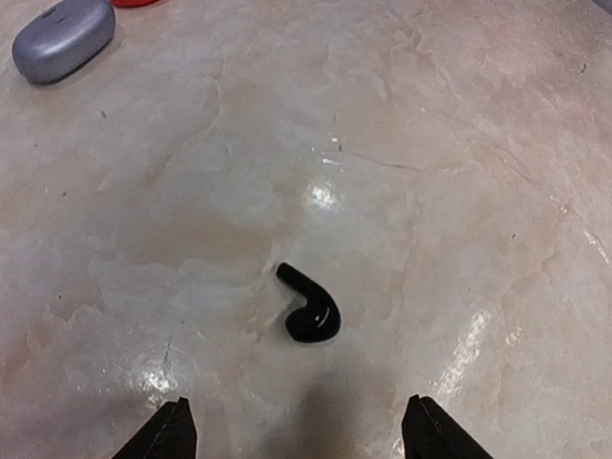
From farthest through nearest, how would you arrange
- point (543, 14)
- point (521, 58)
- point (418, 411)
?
point (543, 14)
point (521, 58)
point (418, 411)

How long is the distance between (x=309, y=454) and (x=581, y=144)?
0.24 meters

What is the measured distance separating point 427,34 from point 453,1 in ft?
0.23

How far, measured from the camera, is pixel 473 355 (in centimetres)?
13.8

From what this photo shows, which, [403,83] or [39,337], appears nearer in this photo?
[39,337]

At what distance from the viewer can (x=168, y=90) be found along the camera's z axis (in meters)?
0.18

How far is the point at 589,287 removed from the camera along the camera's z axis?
160 mm

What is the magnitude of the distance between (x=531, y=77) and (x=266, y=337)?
245 mm

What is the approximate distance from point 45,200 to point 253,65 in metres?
0.12

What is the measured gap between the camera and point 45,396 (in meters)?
0.11

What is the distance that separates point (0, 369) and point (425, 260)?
174 mm

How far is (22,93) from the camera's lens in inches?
6.52

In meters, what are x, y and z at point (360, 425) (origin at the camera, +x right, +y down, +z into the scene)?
(0.019, 0.067, 0.122)

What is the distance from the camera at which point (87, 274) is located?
5.17 inches

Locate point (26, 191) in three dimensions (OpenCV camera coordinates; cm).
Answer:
(-12.4, -1.6, 14.2)

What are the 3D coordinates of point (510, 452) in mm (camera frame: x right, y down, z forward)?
(81, 87, 122)

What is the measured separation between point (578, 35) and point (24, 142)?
45.3cm

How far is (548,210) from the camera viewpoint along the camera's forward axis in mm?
176

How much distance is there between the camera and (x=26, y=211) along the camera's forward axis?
0.14 metres

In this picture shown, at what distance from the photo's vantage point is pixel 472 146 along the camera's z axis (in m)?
0.19

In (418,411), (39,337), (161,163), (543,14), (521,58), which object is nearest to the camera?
(418,411)

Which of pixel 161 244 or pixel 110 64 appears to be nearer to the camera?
pixel 161 244

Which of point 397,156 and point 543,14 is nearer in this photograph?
point 397,156
